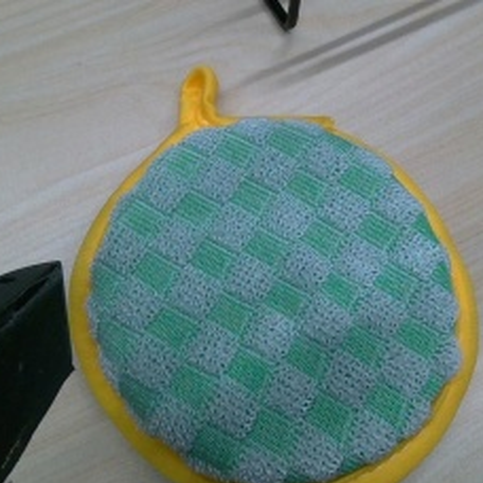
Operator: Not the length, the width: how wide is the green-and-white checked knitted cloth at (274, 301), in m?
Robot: I'd estimate 0.103m.
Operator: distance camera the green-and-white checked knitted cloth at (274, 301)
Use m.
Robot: 0.131m, roughly.
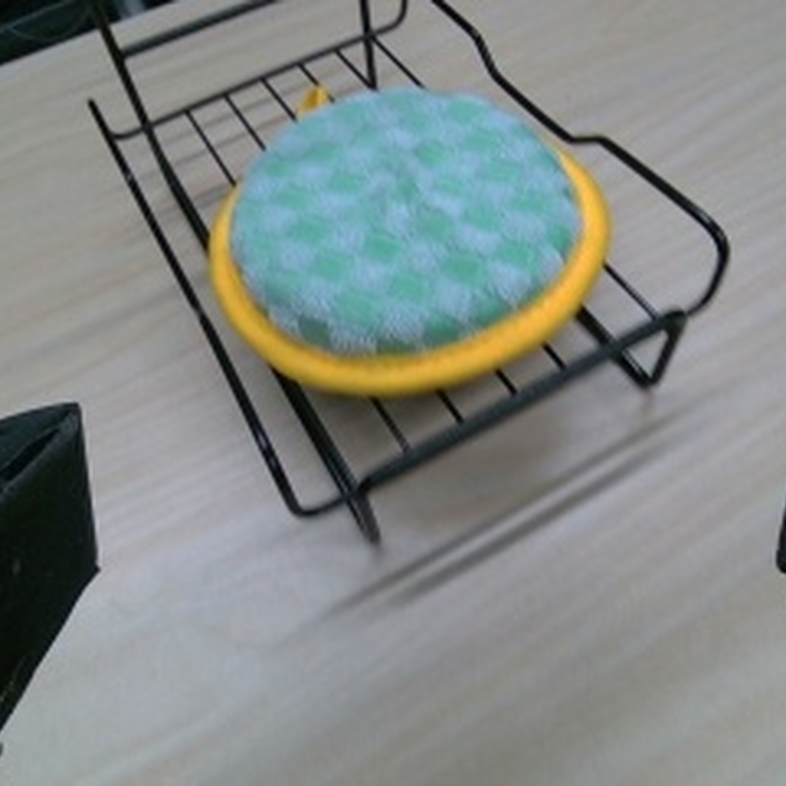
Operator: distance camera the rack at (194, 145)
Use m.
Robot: 0.335m, roughly.
